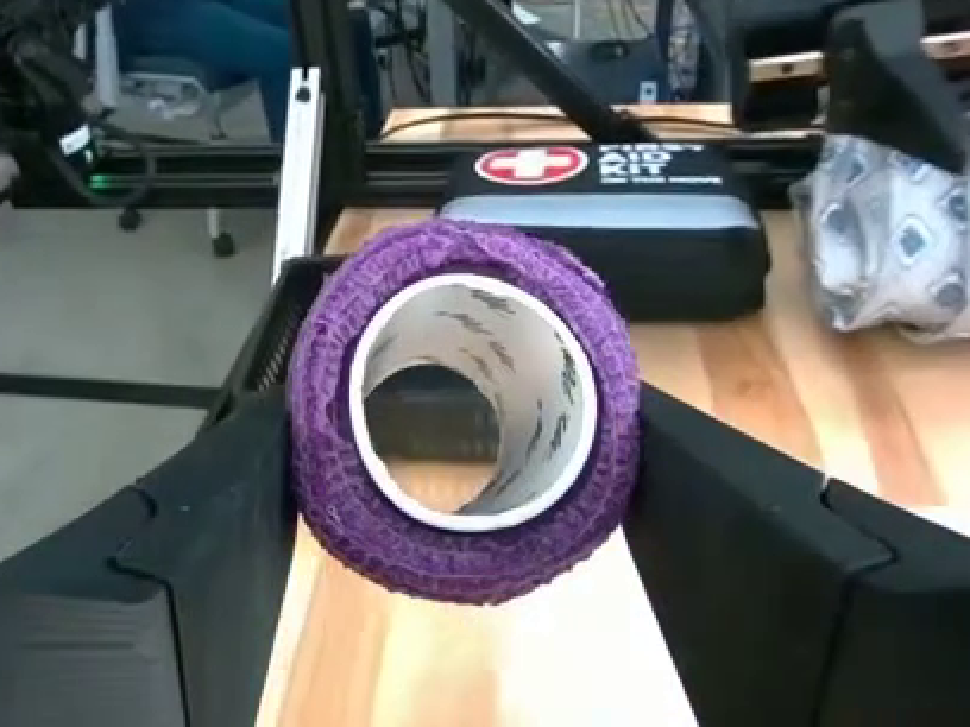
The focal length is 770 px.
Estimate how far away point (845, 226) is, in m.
0.36
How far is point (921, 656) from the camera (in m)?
0.05
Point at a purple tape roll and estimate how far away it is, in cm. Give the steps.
Location: (441, 564)
Edges: (464, 224), (464, 602)
Size in pixels = 602 - 224 = 378 px
Real size: about 4.5 cm
Depth = focal length * real size / size in pixels = 770 * 4.5 / 378 = 9.2 cm
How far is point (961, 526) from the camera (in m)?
0.30
